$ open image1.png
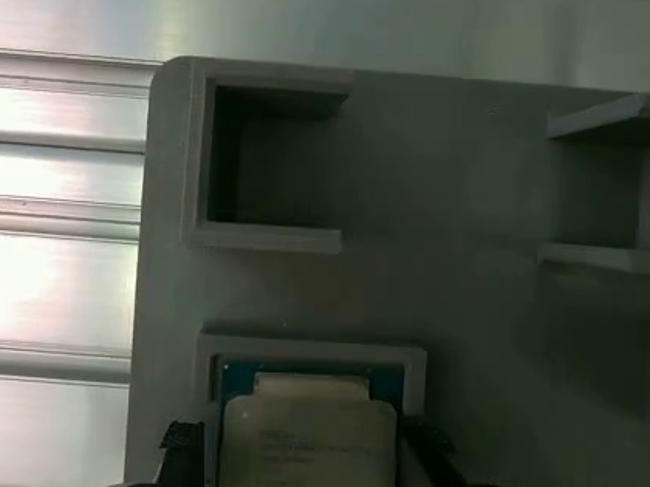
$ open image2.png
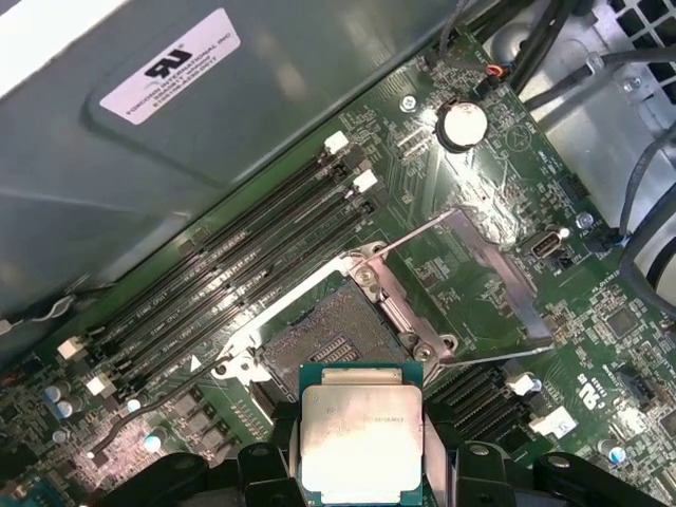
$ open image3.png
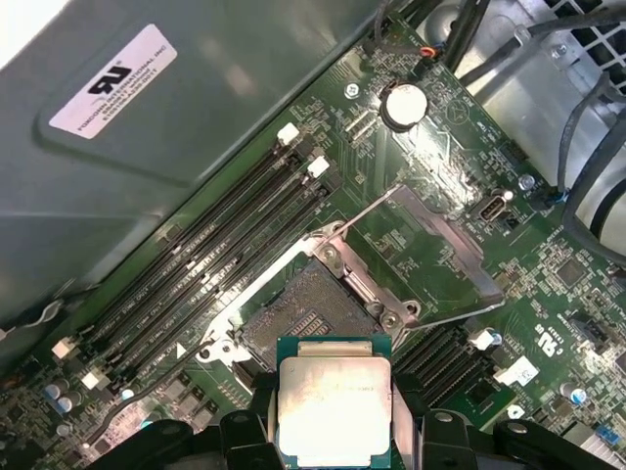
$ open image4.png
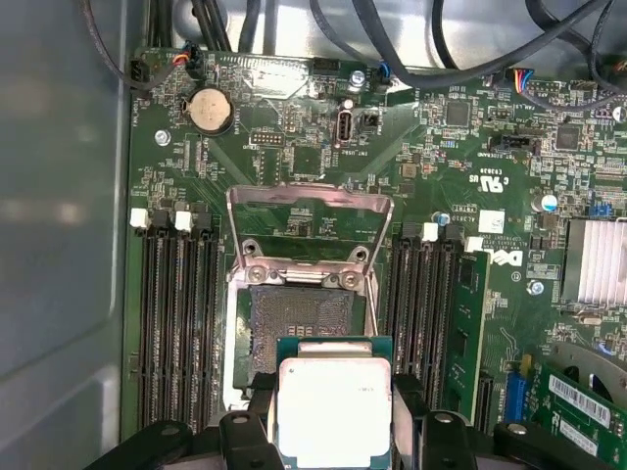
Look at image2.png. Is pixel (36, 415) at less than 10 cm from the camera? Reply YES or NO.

NO

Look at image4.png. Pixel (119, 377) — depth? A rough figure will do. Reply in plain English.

Its depth is about 20 cm.

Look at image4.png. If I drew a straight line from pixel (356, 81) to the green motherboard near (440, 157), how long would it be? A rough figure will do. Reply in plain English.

Approximately 6 cm.

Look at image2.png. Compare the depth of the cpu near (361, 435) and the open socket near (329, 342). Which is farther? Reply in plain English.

Probably the open socket.

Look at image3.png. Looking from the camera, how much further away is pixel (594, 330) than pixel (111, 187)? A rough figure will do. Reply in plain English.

Approximately 7 cm.

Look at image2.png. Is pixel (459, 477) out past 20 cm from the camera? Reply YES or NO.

NO

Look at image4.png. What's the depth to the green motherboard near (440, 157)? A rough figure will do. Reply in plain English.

Close to 20 cm.

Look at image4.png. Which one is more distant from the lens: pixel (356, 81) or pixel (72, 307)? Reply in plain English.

It would be pixel (356, 81).

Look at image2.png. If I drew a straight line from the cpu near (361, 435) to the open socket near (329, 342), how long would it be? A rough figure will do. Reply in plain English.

6 cm

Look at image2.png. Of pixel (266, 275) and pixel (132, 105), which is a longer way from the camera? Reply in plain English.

Probably pixel (266, 275).

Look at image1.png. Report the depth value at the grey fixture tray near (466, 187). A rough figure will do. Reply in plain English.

It's roughly 17 cm from the lens.

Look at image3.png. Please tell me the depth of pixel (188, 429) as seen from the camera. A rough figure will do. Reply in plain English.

It's roughly 10 cm from the lens.

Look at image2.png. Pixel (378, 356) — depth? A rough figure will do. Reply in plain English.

Somewhere near 20 cm.

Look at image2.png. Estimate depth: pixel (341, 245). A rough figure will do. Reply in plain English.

It's about 20 cm away.

